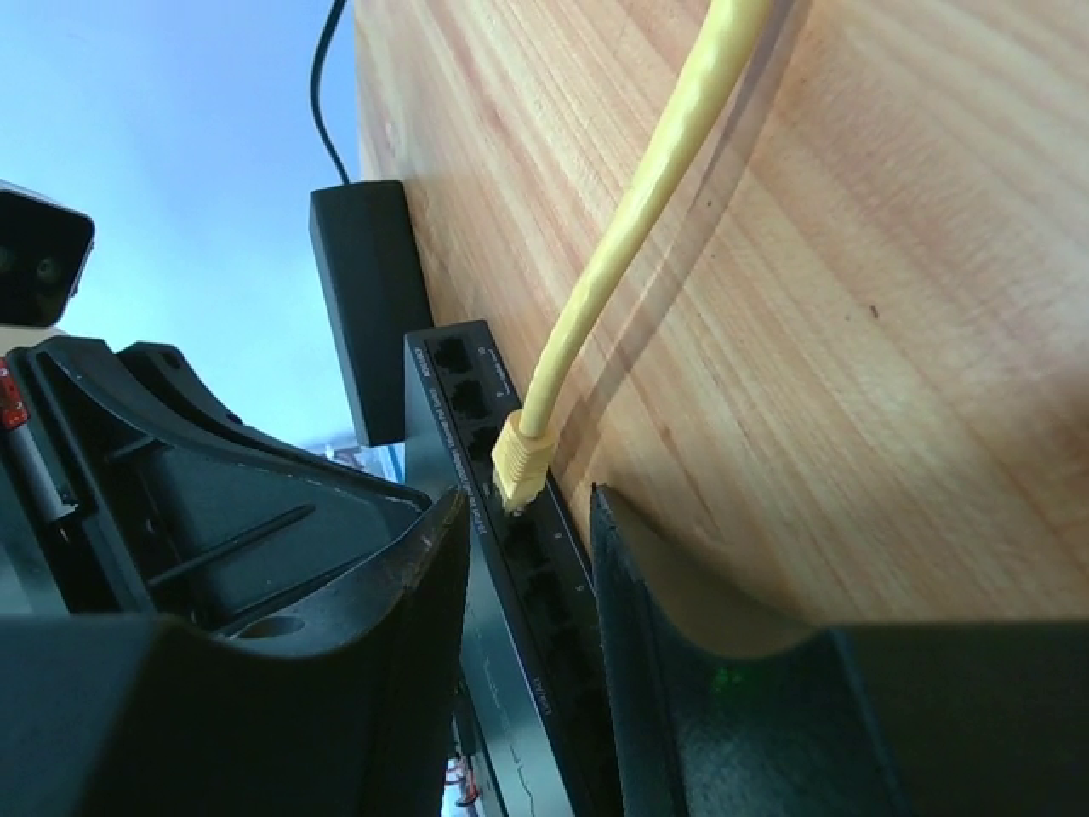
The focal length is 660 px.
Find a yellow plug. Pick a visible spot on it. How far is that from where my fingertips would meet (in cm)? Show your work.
Where the fingertips would meet: pixel (532, 495), depth ≈ 14.9 cm
Yellow plug: pixel (519, 455), depth ≈ 14.4 cm
Ahead = object depth − fingertip depth = 14.4 − 14.9 = -0.5 cm
Right of the fingertips ≈ -0.3 cm
Down from the fingertips ≈ -0.9 cm
Straight-line distance = √(ahead² + right² + down²) = √((-0.5)² + (-0.3)² + (-0.9)²) = 1.1 cm
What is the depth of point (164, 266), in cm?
43.6
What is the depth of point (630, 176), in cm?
11.0
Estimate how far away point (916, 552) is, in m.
0.072
